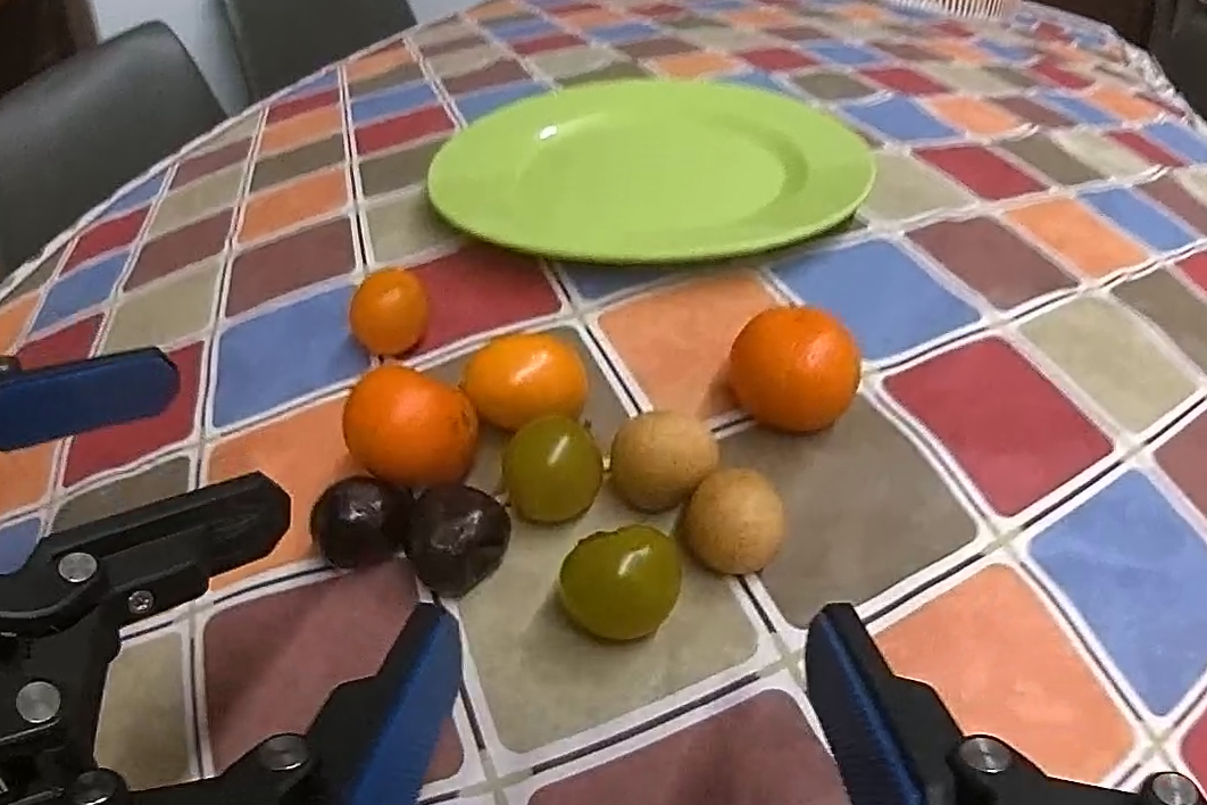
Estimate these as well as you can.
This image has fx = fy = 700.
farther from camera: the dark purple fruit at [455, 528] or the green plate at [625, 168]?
green plate

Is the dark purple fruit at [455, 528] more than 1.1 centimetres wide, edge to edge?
yes

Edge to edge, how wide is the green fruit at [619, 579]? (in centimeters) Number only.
2.9

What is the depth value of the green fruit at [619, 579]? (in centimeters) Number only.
15.5

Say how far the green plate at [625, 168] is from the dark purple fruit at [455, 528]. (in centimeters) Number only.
24.0

